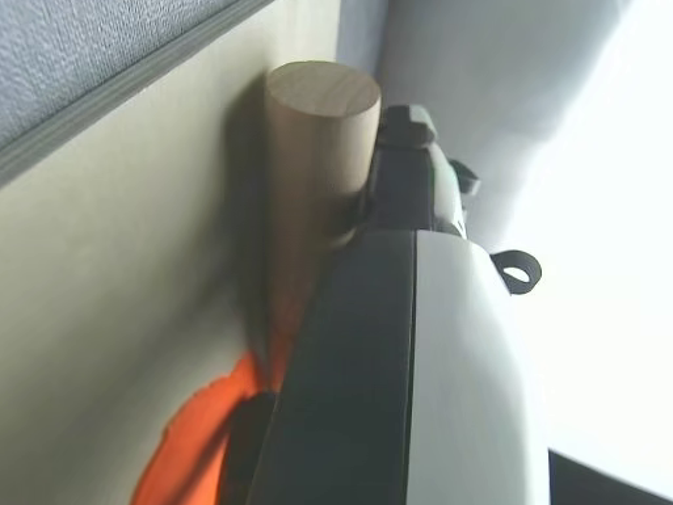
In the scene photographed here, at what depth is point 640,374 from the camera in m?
0.344

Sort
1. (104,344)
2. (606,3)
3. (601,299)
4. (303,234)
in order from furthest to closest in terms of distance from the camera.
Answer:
(601,299) > (606,3) > (303,234) > (104,344)

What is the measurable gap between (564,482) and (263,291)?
49.3cm

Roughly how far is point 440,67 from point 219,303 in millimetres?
169

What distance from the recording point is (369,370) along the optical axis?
0.061 metres

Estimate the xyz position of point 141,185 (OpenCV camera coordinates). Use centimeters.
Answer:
(-3.4, -1.2, 7.5)

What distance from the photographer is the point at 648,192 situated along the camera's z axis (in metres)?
0.238

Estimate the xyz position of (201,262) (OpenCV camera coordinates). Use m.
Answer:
(-0.033, 0.003, 0.104)

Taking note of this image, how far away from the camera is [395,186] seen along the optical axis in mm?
94

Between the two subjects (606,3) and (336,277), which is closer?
(336,277)

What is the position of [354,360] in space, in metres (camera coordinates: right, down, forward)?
(0.003, 0.016, 0.062)

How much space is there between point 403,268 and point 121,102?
51 millimetres

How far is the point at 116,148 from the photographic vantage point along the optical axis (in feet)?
0.219

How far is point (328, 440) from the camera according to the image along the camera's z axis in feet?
0.181

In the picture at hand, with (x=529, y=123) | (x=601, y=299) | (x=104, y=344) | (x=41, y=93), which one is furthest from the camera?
(x=601, y=299)

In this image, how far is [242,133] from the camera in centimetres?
10.2

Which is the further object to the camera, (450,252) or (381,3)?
(381,3)

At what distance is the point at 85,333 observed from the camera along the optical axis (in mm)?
74

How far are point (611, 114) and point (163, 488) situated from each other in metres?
0.254

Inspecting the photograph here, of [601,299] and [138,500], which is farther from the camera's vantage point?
[601,299]

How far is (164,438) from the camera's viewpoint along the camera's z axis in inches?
4.62

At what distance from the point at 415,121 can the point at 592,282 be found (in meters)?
0.247

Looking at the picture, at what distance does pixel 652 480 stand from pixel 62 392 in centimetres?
59.8
